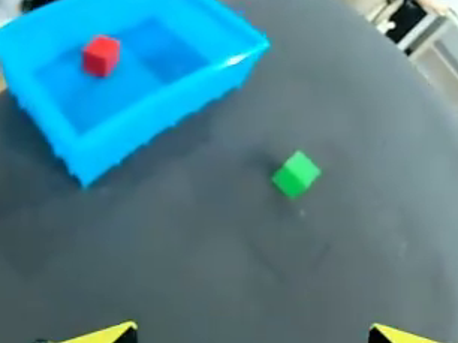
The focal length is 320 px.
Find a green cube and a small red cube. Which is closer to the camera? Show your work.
Green cube: at (297, 174), depth: about 29.4 cm
Small red cube: at (101, 54), depth: about 25.1 cm
Compare the depths: 25.1 < 29.4
Closer: small red cube
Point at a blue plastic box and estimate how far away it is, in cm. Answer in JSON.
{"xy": [190, 51], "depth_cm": 33.9}
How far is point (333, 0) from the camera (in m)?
0.612
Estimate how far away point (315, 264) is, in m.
0.299
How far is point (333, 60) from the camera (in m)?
0.473
